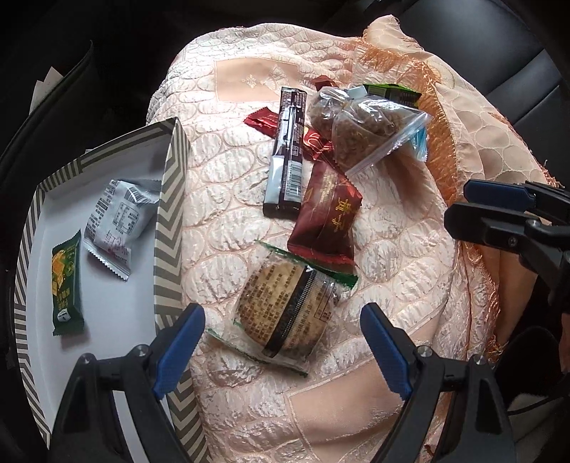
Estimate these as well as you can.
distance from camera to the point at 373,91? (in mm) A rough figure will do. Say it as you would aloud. One hundred fifty-five millimetres
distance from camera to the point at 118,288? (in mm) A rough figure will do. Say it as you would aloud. One hundred twenty-nine millimetres
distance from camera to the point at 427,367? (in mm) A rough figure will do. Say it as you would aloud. Fifty-six millimetres
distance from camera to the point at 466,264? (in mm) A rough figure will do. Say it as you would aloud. One hundred fifty-nine millimetres
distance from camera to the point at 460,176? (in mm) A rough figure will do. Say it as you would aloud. One hundred thirty-eight millimetres
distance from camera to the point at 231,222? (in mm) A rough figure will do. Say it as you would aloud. One hundred forty-four millimetres
